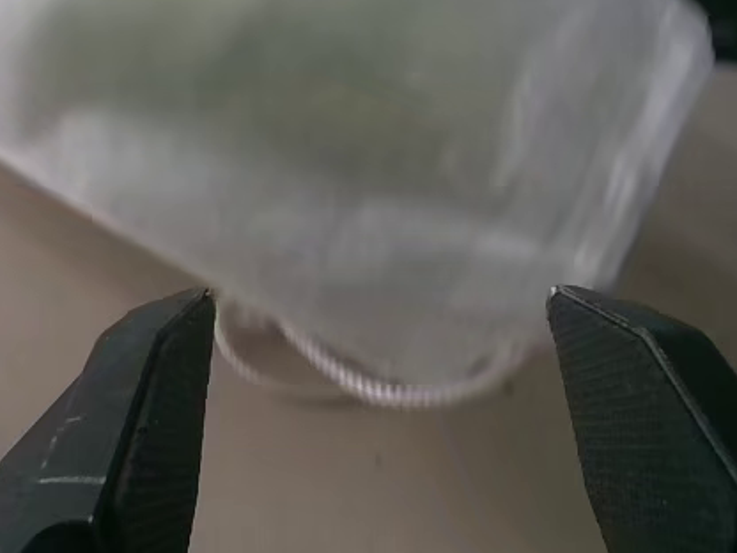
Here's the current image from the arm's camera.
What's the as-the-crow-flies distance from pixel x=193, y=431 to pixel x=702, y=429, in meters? 0.056 meters
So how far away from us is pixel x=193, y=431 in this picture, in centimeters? 8.5 centimeters
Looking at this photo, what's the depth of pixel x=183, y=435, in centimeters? 7.9 centimeters
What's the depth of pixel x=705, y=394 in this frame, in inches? 2.8 inches
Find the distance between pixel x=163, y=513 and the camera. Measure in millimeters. 71 millimeters
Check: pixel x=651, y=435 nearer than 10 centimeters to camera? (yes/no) Yes
